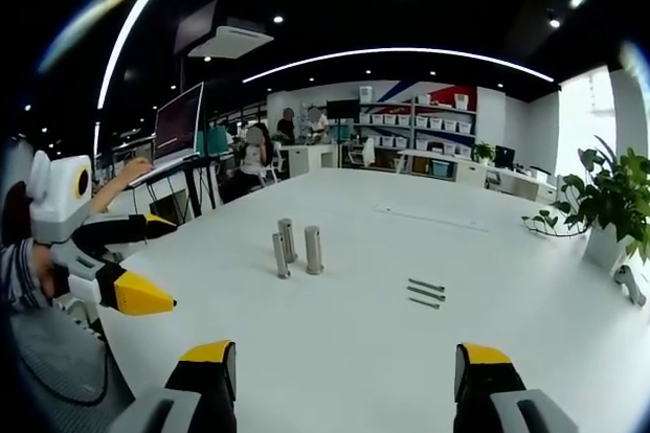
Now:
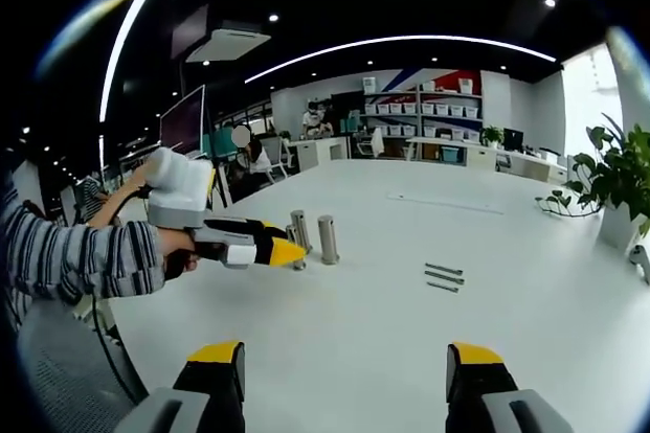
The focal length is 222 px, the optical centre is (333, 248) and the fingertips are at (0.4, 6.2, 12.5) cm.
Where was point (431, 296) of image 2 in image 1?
[414, 311]
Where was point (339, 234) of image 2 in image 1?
[324, 245]
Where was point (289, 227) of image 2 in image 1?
[276, 235]
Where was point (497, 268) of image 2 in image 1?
[480, 285]
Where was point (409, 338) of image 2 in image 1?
[391, 351]
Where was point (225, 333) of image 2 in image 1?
[213, 334]
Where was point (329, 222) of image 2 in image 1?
[315, 233]
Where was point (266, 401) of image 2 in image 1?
[258, 404]
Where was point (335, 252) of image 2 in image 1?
[320, 263]
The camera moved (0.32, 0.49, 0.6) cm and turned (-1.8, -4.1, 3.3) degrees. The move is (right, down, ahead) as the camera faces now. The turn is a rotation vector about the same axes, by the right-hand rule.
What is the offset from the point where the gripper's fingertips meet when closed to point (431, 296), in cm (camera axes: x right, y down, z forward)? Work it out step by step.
Match in image 1: (414, 311)
Lens distortion: small
With the camera's turn undone = (414, 311) rotated by (1.8, 4.1, -3.3) degrees = (435, 300)
Parallax in x = 435 - 431 = 4 px, too small to triangulate
Estimated depth ~ 22.6 cm
Right of the camera ~ 11.0 cm
Down from the camera ~ 5.3 cm
From the fingertips = (right, down, depth) - fingertips = (11.0, 5.3, 22.6) - (0.4, 6.2, 12.5) = (10.6, -0.9, 10.1) cm
Would the fingertips close on that exact spot? no
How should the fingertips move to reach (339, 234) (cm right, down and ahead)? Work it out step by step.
Match in image 1: (324, 245)
Lens distortion: small
With the camera's turn undone = (324, 245) rotated by (1.8, 4.1, -3.3) degrees = (340, 238)
Parallax in y = 238 - 234 = 4 px, too small to triangulate
Estimated depth ~ 37.4 cm
Right of the camera = (x - centre x) * depth / focal length = (339 - 333) * 37.4 / 222 = 1.0 cm
Down from the camera = (y - centre y) * depth / focal length = (234 - 248) * 37.4 / 222 = -2.4 cm
From the fingertips = (right, down, depth) - fingertips = (1.0, -2.4, 37.4) - (0.4, 6.2, 12.5) = (0.6, -8.6, 24.9) cm
Would the fingertips close on that exact spot? no
